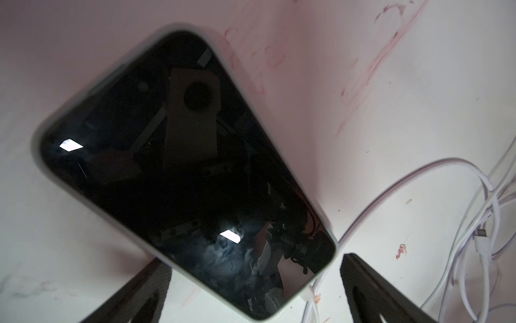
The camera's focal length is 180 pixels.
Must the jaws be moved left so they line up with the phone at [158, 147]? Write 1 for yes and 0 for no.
1
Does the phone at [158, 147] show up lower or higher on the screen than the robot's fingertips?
higher
